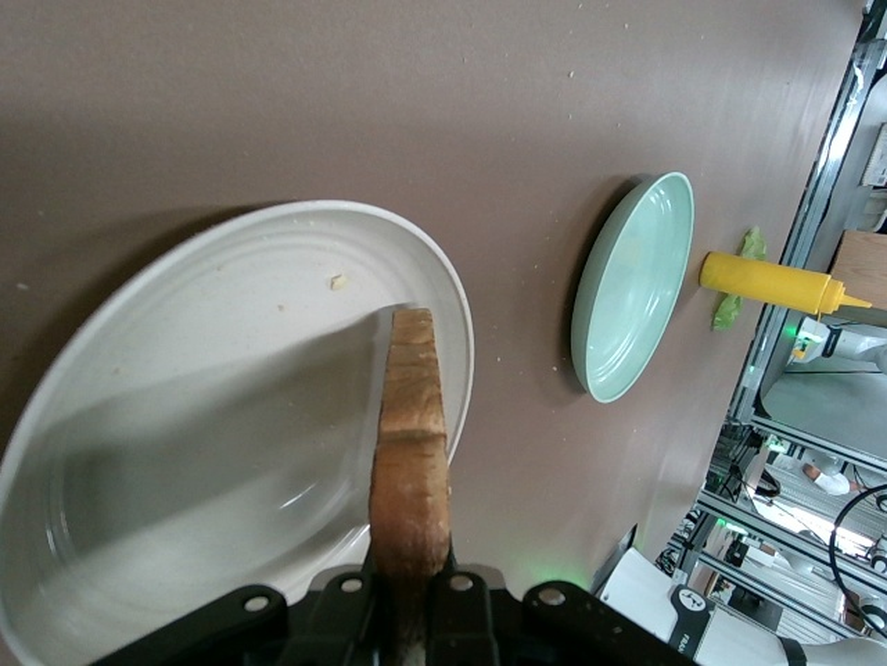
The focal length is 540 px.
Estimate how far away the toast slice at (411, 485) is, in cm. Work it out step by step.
Real size: about 1.7 cm
Edges: (370, 485), (448, 485)
Size in pixels = 448 - 370 = 78 px
Depth = focal length * real size / size in pixels = 540 * 1.7 / 78 = 11.8 cm
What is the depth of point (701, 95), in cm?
49.5
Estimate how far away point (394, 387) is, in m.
0.150
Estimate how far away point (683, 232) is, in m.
0.508
